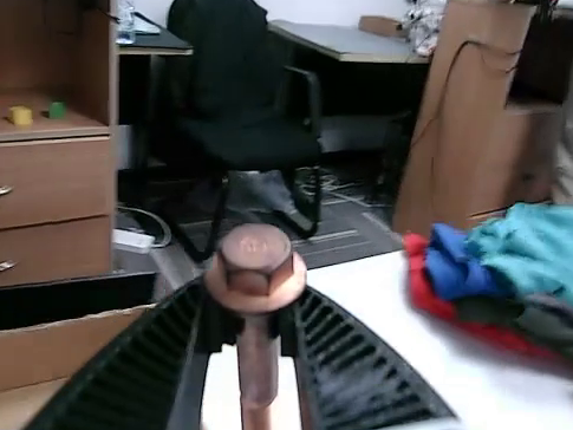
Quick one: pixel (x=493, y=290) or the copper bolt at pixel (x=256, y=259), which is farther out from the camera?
pixel (x=493, y=290)
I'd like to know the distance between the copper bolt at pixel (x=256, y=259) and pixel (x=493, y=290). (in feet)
around 1.4 ft
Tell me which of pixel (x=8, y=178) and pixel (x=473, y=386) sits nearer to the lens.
pixel (x=473, y=386)
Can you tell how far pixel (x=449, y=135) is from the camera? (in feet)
around 8.0 ft
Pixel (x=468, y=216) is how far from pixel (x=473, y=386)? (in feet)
around 6.8 ft
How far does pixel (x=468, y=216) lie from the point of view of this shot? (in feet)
around 8.0 ft
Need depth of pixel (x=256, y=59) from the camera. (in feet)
around 9.1 ft
